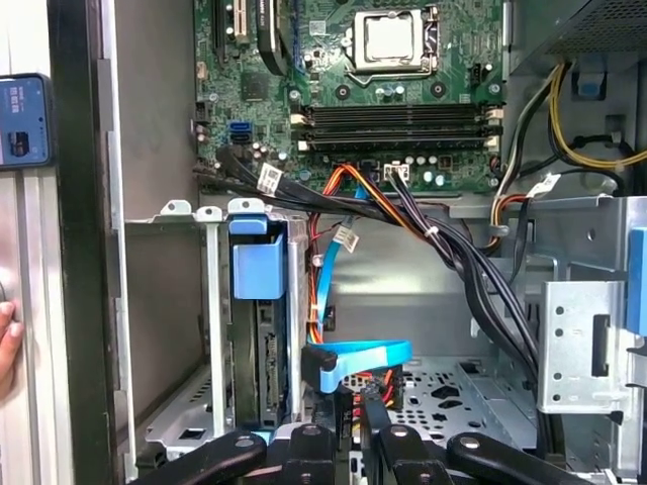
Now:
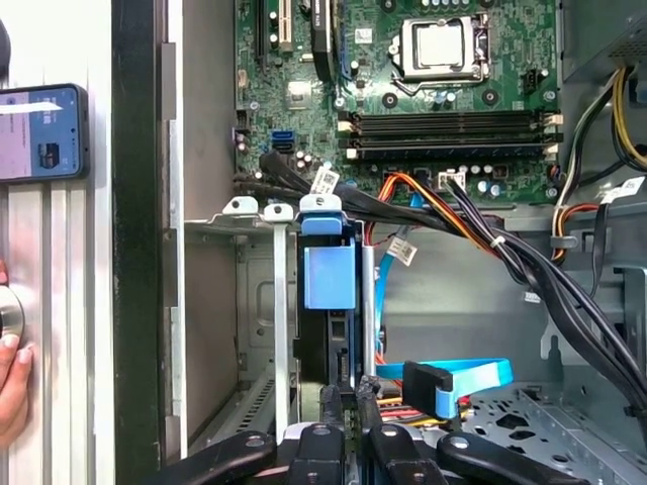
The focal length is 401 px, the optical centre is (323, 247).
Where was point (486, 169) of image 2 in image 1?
[431, 160]
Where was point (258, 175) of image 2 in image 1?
[217, 165]
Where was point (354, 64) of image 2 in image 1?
[307, 56]
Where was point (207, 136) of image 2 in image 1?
[162, 132]
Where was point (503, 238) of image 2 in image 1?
[437, 229]
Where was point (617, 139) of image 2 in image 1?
[552, 134]
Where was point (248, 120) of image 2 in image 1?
[207, 112]
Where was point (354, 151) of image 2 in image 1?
[305, 143]
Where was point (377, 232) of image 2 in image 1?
[327, 220]
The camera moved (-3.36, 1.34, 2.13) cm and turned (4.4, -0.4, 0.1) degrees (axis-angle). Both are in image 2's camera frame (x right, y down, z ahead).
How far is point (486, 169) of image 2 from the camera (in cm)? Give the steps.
In image 1: (431, 160)
Lens distortion: small
Corrected for the turn = (431, 160) rotated by (-4.4, 0.4, -0.1) degrees = (432, 191)
Shift in x = 432 - 486 = -54 px
Pixels from centre = 432 - 323 = 109 px
Depth = (focal length * move right - pixels from centre * move ahead) / shift = (401 * (-3.36) - 109 * 2.13) / (-54) = (-1347.36 - 232.17) / (-54) = -1579.53 / (-54) = 29.3 cm
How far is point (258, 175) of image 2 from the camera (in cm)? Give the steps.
In image 1: (217, 165)
Lens distortion: small
Corrected for the turn = (217, 165) rotated by (-4.4, 0.4, -0.1) degrees = (221, 197)
Shift in x = 221 - 258 = -37 px
Pixels from centre = 221 - 323 = -102 px
Depth = (focal length * move right - pixels from centre * move ahead) / shift = (401 * (-3.36) - (-102) * 2.13) / (-37) = (-1347.36 - (-217.26)) / (-37) = -1130.1 / (-37) = 30.5 cm
